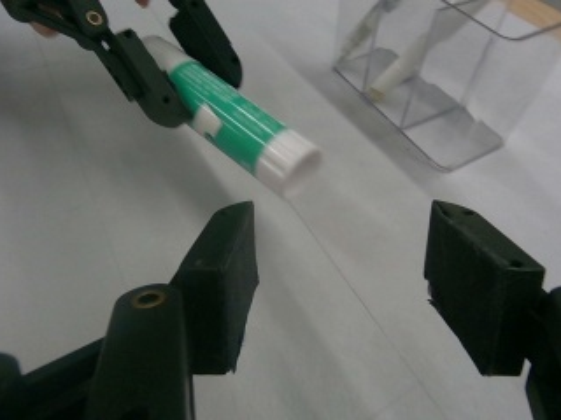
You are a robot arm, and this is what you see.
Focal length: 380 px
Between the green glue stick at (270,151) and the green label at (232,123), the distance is 20 mm.
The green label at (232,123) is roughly 22 mm across.
